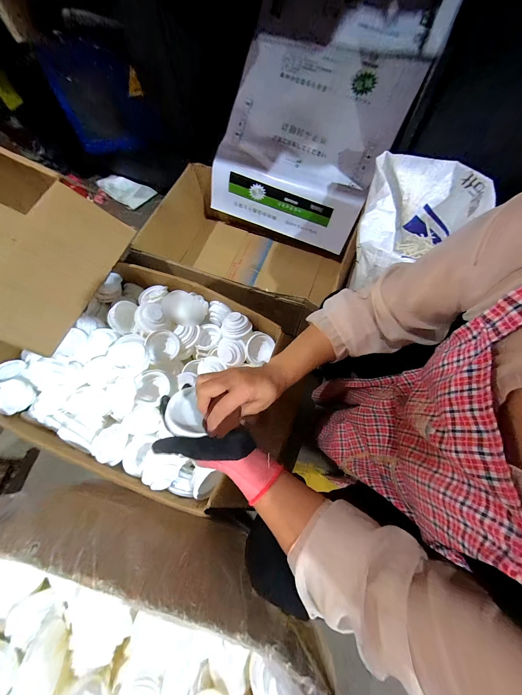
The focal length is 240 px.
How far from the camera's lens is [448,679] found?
0.18m

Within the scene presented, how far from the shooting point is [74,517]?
1.393 feet

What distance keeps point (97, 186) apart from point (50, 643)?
5.135 ft

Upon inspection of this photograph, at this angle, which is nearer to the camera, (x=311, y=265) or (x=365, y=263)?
(x=365, y=263)

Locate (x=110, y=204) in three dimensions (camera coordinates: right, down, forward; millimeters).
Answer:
(-741, -703, 1197)

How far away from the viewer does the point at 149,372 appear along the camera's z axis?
55.9 cm

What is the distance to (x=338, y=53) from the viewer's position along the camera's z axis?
852 millimetres

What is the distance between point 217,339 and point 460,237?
568 millimetres

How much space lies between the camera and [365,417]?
445 millimetres

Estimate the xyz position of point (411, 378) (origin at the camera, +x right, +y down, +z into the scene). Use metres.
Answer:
(0.244, 0.050, 0.393)

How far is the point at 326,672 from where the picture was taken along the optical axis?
0.34 m

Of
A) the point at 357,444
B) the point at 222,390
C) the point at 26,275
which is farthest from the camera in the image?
the point at 26,275

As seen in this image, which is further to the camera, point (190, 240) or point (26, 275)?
point (190, 240)

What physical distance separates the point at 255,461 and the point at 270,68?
1249 millimetres

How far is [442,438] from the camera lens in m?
0.24

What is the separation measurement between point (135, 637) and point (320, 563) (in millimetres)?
390

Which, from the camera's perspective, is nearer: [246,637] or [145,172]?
[246,637]

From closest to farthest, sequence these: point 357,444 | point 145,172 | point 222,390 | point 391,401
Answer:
1. point 222,390
2. point 391,401
3. point 357,444
4. point 145,172

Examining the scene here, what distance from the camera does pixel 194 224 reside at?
1122mm

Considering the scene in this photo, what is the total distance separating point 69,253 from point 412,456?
802 millimetres

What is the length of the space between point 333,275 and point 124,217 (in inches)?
42.74

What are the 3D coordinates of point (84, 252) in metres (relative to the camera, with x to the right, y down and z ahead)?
(-0.439, -0.237, 0.608)

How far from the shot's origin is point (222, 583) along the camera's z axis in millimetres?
386
